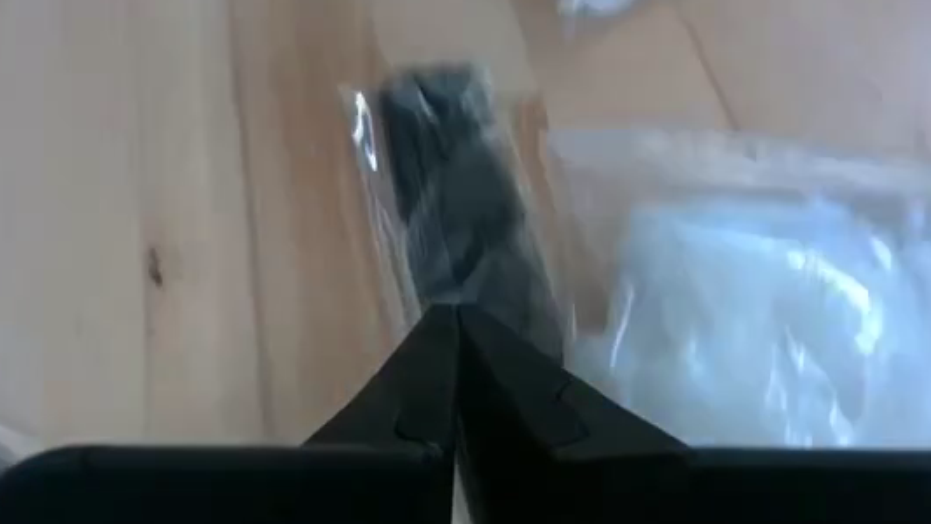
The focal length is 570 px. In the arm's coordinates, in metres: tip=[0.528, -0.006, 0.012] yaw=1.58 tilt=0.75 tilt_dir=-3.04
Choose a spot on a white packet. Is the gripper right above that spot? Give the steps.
White packet: at (774, 325)
Going straight down, the gripper lands at: (464, 342)
Error right in the picture ~ 0.065 m
Error up in the picture ~ 0.001 m
Picture right, in the arm's axes = (cos(yaw), sin(yaw)) = (cos(1.58), sin(1.58)) = (-0.009, 1.000)
Picture up, in the arm's axes = (-sin(yaw), cos(yaw)) = (-1.000, -0.009)
Move = error right * picture right + error up * picture up = 0.065 * (-0.009, 1.000) + 0.001 * (-1.000, -0.009) = (-0.002, 0.065) m
New position = tip + move = (0.528, -0.006) + (-0.002, 0.065) = (0.526, 0.059) m
Length of the move = sqrt((-0.002)**2 + 0.065**2) = 0.065 m
Lined up (within 0.02 m)? 0.065 >= 0.02, so no
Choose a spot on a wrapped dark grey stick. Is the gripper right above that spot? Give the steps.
Wrapped dark grey stick: at (451, 283)
Going straight down, the gripper lands at: (464, 342)
Error right in the picture ~ -0.003 m
Error up in the picture ~ 0.013 m
Picture right, in the arm's axes = (cos(yaw), sin(yaw)) = (cos(1.58), sin(1.58)) = (-0.009, 1.000)
Picture up, in the arm's axes = (-sin(yaw), cos(yaw)) = (-1.000, -0.009)
Move = error right * picture right + error up * picture up = -0.003 * (-0.009, 1.000) + 0.013 * (-1.000, -0.009) = (-0.013, -0.003) m
New position = tip + move = (0.528, -0.006) + (-0.013, -0.003) = (0.515, -0.009) m
Length of the move = sqrt((-0.013)**2 + (-0.003)**2) = 0.013 m
Lined up (within 0.02 m)? 0.013 < 0.02, so yes
